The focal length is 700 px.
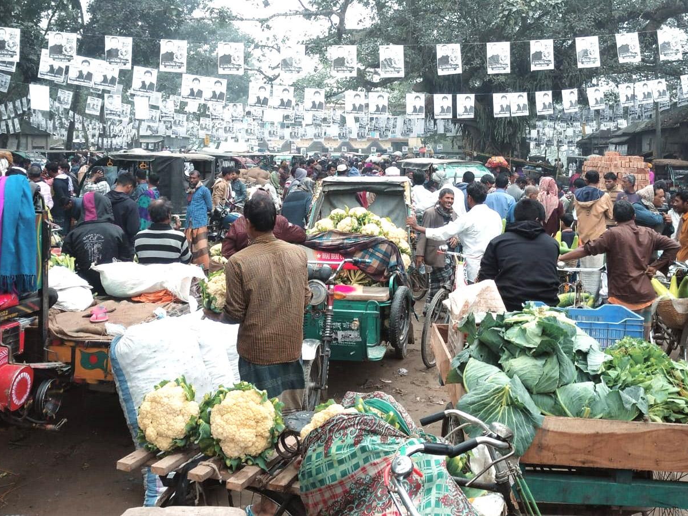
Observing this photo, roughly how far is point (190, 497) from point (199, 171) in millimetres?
19174

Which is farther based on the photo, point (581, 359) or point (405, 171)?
point (405, 171)

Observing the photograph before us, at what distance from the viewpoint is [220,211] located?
15.4 meters

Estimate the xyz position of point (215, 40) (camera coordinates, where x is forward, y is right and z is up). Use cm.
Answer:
(4400, -807, 1361)

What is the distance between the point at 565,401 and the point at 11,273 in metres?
3.54

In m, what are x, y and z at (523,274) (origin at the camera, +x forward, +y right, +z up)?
(5.31, 1.37, -0.13)

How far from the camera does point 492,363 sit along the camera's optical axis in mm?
3932

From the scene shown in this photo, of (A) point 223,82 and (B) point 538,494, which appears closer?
(B) point 538,494

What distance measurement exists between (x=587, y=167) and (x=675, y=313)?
15431 millimetres

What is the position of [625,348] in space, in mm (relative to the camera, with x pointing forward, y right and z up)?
(4246, 1714, -554)

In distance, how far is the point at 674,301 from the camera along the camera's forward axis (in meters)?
6.75

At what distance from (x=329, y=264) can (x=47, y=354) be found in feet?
9.50

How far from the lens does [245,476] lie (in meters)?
2.92

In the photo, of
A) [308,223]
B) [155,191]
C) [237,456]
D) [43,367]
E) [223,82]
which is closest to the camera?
[237,456]

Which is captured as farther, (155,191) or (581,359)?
(155,191)

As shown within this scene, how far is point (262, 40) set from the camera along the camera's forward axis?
25.2 metres

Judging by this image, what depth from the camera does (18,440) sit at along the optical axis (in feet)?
18.3

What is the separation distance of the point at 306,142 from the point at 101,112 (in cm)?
4499

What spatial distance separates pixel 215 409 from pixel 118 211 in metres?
6.31

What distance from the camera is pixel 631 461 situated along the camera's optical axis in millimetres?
3328

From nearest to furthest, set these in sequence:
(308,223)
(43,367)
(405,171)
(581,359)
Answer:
(581,359)
(43,367)
(308,223)
(405,171)

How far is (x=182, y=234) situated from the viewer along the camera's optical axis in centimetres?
683

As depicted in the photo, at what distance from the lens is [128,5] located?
1173 inches
